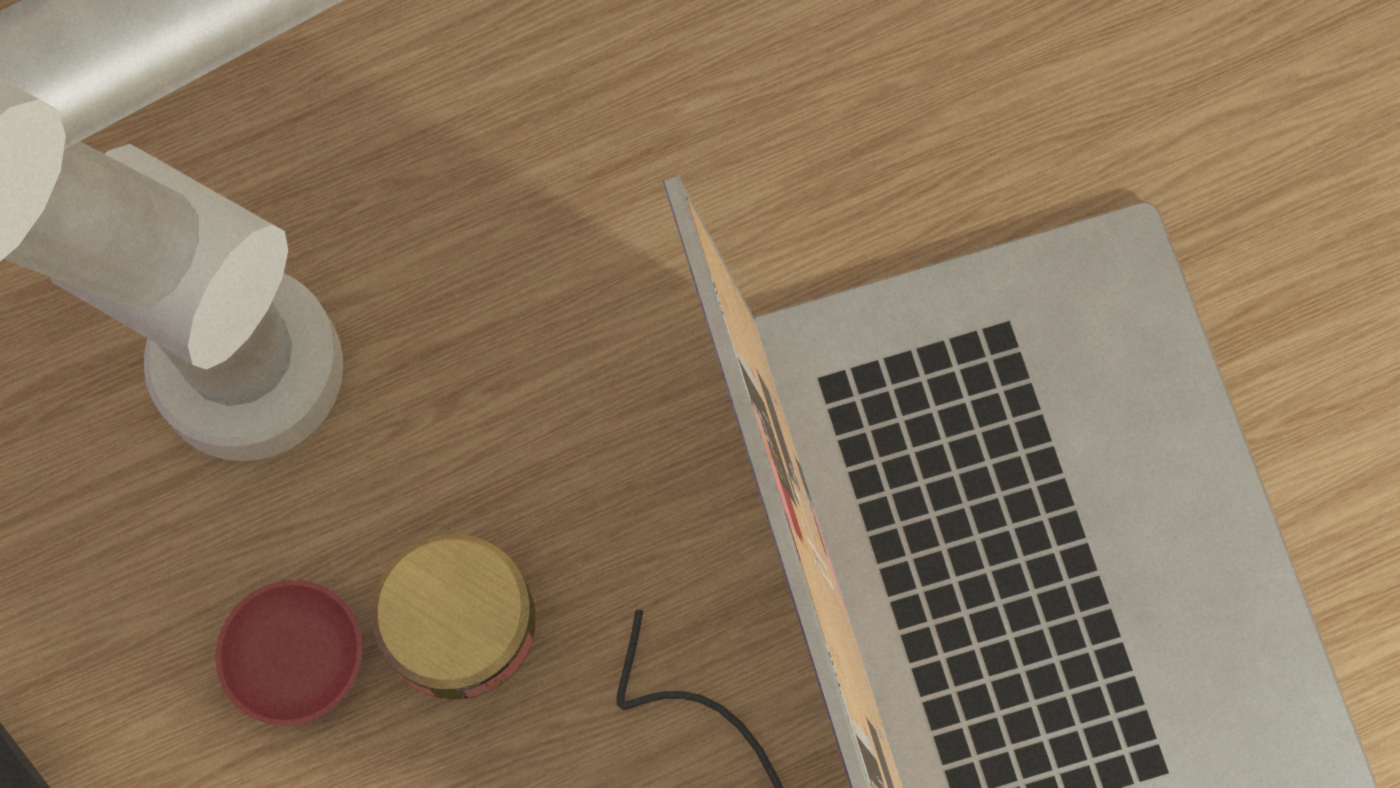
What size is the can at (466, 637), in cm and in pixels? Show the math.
Physical size ≈ 8.9 cm
Opposite edges: (411, 546), (496, 687)
Size in the image = sqrt((496 - 411)^2 + (687 - 546)^2) = 165 px
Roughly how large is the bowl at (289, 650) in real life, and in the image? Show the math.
Physical size ≈ 8.0 cm
Opposite edges: (235, 705), (341, 599)
Size in the image = sqrt((341 - 235)^2 + (705 - 599)^2) = 150 px
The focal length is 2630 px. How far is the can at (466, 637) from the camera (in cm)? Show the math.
Distance = focal length * physical size / size in the image = 2630 * 8.9 / 165 = 141.9 cm
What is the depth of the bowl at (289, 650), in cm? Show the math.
Distance = focal length * physical size / size in the image = 2630 * 8.0 / 150 = 140.3 cm
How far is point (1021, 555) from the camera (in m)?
1.412
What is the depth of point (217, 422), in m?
1.446
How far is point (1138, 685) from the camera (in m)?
1.385
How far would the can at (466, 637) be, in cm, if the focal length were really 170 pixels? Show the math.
Distance = focal length * physical size / size in the image = 170 * 8.9 / 165 = 9.2 cm
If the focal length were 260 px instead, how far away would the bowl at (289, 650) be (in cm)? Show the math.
Distance = focal length * physical size / size in the image = 260 * 8.0 / 150 = 13.9 cm
